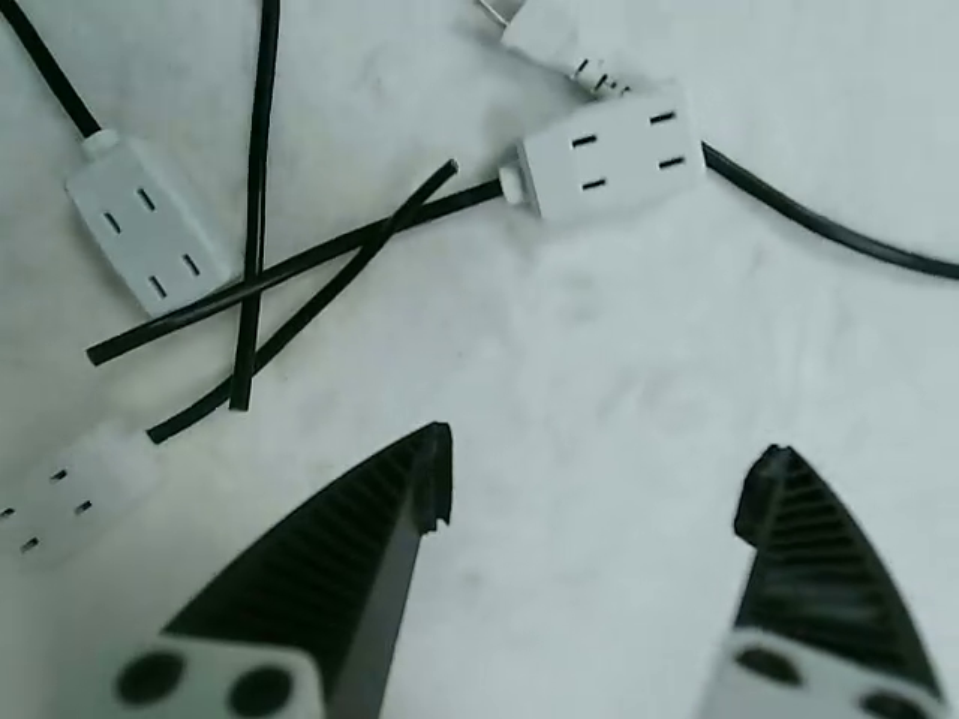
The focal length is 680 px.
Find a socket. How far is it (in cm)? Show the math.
Position in the image: (615, 150)
Opposite edges: (502, 187), (695, 133)
Apparent span = √((695 - 502)² + (187 - 133)²) = 200 px
Real span ≈ 5.4 cm
Depth = focal length · real span / apparent span = 680 · 5.4 / 200 = 18.4 cm
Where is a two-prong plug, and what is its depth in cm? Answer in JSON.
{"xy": [558, 36], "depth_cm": 19.3}
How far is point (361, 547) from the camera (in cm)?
9.9
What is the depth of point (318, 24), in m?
0.206
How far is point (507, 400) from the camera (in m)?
0.225
